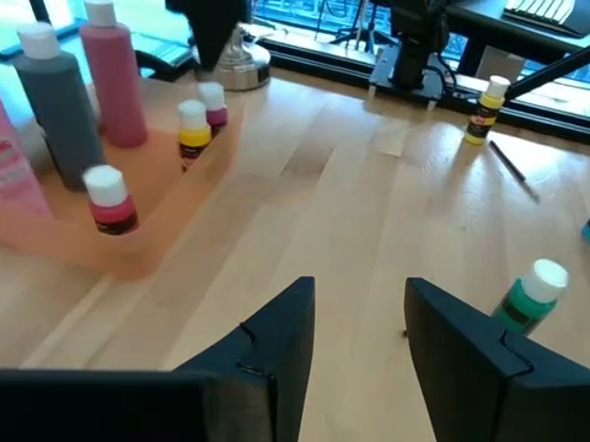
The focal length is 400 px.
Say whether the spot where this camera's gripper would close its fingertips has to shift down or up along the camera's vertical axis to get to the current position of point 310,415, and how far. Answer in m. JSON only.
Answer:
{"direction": "down", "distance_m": 0.125}

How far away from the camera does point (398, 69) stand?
673 mm

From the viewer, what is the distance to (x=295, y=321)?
0.076 metres

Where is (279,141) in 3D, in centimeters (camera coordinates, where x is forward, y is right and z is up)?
(56.0, -2.1, 11.1)

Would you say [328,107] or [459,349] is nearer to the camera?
[459,349]

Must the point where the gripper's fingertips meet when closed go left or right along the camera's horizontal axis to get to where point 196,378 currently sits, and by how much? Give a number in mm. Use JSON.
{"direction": "left", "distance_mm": 26}

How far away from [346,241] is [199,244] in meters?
0.153

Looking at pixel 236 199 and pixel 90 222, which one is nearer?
pixel 90 222

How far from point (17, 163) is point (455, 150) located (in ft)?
1.757

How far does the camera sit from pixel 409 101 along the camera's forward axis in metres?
0.688

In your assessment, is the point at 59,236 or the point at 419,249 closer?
the point at 59,236

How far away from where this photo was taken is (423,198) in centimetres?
49.4

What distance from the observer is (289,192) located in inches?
18.93

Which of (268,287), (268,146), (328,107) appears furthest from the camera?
(328,107)

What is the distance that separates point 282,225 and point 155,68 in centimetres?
37.6

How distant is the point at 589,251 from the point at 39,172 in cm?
64.0

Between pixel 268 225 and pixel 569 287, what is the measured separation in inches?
13.06

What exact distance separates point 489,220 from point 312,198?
8.67 inches

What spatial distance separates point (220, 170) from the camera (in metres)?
0.476

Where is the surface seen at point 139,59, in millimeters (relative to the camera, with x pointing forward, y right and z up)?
(632, -239, 250)

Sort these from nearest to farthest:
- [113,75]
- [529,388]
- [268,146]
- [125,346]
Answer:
[529,388]
[125,346]
[113,75]
[268,146]

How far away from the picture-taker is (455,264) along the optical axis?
0.417m

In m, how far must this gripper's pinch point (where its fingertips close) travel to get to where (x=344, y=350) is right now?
0.245

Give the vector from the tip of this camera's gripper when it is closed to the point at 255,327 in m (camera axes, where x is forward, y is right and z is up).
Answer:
(-0.034, -0.025, 0.000)

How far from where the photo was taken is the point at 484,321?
75 millimetres

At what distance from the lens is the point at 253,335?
71mm

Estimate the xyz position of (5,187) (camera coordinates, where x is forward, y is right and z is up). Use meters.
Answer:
(0.353, -0.245, 0.029)
